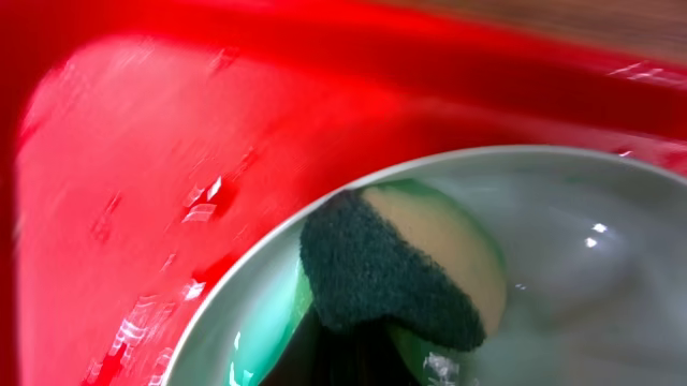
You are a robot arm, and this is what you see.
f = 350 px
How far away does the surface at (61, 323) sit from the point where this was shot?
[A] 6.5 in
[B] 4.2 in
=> B
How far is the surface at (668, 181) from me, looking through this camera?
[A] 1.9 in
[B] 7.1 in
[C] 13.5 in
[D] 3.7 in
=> D
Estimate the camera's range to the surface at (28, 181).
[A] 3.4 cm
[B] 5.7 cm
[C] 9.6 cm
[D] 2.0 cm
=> C
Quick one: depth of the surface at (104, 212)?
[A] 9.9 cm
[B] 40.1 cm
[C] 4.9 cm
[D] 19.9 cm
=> A
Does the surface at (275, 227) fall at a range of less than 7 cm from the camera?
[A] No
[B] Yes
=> A
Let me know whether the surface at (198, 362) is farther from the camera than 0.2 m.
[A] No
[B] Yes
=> A
